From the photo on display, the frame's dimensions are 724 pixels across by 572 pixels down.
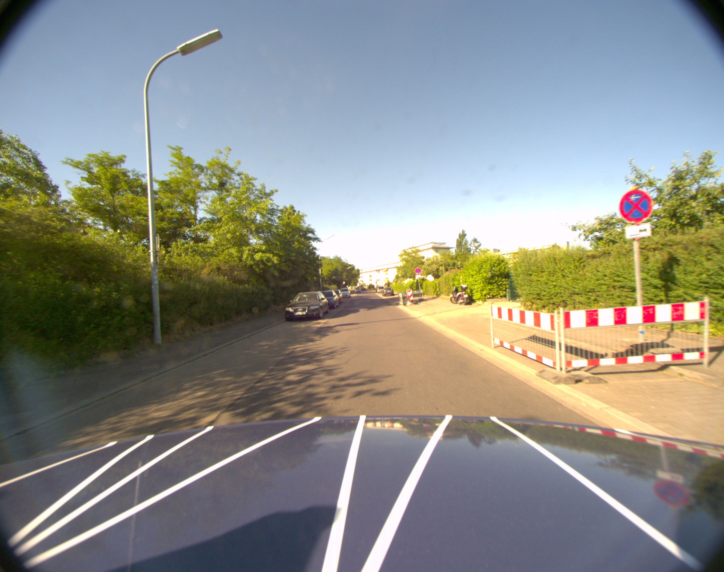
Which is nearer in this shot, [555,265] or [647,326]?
[647,326]

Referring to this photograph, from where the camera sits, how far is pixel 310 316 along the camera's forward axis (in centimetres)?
1267

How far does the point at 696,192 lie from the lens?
21.8 feet

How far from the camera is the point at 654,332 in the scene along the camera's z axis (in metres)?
5.81

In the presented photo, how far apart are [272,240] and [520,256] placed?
46.3ft

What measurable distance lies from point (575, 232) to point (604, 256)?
1184 millimetres

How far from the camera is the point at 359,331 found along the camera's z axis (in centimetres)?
928

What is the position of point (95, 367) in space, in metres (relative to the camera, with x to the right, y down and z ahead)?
(-6.10, 1.80, 5.80)

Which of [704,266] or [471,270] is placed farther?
[471,270]

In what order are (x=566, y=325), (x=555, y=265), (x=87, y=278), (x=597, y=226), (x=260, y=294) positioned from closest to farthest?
(x=566, y=325) → (x=87, y=278) → (x=597, y=226) → (x=555, y=265) → (x=260, y=294)

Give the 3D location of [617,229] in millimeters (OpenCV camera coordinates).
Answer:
(7814, -1813, 7810)

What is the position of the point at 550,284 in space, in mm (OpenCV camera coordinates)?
(6667, -157, 9037)

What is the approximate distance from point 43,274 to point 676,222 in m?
15.6

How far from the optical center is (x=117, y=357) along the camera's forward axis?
6441 mm

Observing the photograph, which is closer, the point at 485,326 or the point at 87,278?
the point at 87,278

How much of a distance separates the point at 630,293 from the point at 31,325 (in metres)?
13.0

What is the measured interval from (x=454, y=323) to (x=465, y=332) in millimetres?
1498

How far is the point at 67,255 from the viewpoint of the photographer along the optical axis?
6423 millimetres

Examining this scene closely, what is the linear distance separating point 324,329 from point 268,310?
23.8 feet

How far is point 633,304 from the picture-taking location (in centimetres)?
634

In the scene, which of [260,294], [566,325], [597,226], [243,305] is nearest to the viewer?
[566,325]

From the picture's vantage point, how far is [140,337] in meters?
7.13

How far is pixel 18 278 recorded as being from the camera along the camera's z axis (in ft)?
18.9
